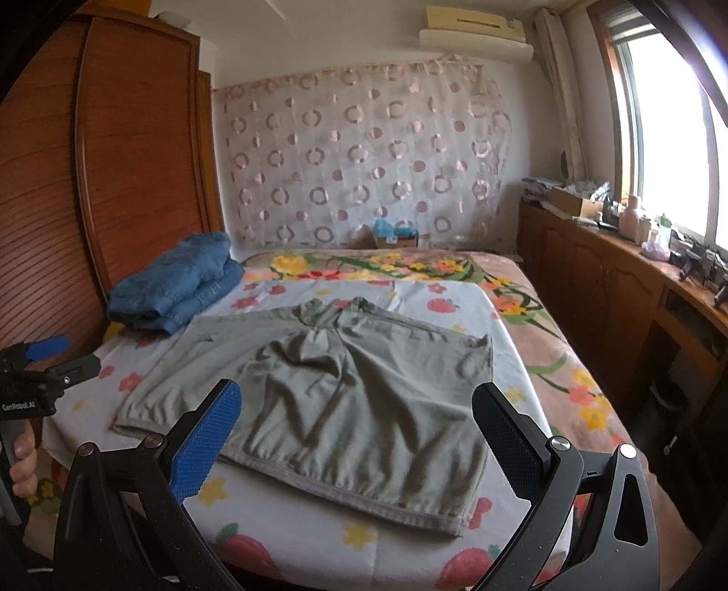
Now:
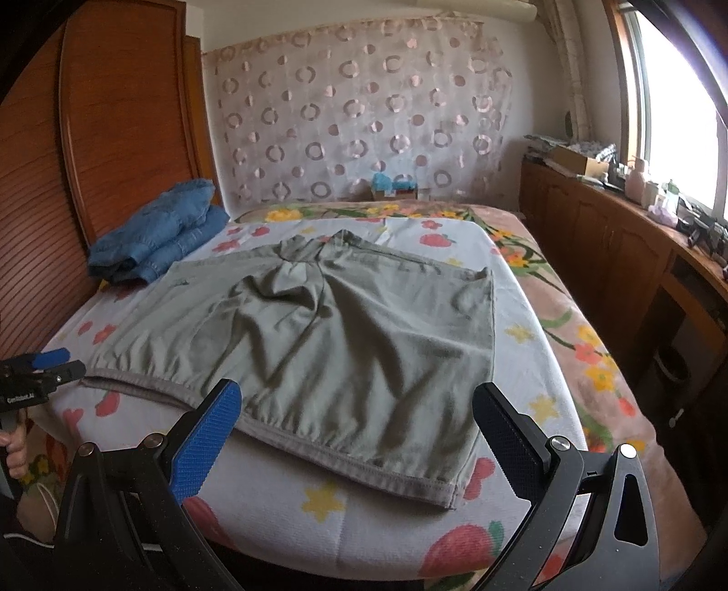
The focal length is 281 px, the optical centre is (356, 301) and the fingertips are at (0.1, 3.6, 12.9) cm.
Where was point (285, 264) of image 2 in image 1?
[309, 332]
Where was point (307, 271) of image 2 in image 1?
[328, 338]
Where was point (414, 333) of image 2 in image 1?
[427, 400]
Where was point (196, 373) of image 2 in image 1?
[237, 432]
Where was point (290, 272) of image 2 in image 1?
[314, 340]
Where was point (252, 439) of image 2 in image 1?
[297, 490]
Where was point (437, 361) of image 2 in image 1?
[446, 424]
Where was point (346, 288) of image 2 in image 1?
[366, 358]
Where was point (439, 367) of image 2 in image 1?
[448, 428]
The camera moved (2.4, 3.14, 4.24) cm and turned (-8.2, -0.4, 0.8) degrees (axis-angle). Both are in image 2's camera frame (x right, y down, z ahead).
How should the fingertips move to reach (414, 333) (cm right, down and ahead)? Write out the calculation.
Match in image 1: (427, 400)
Lens distortion: too large to triangulate
Estimated depth ≈ 21.9 cm
Right of the camera = (x − centre x) × depth / focal length = (414 − 356) × 21.9 / 281 = 4.5 cm
Down from the camera = (y − centre y) × depth / focal length = (333 − 301) × 21.9 / 281 = 2.5 cm
Offset = (right, down, depth) − fingertips = (4.5, 2.5, 21.9) − (0.1, 3.6, 12.9) = (4.4, -1.1, 9.0) cm
Between the fingers? no
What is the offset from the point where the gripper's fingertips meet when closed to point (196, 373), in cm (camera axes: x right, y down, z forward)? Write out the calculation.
Match in image 1: (237, 432)
Lens distortion: too large to triangulate
Estimated depth ≈ 20.5 cm
Right of the camera ≈ -13.5 cm
Down from the camera ≈ 6.1 cm
Offset = (right, down, depth) − fingertips = (-13.5, 6.1, 20.5) − (0.1, 3.6, 12.9) = (-13.6, 2.5, 7.6) cm
Between the fingers? no
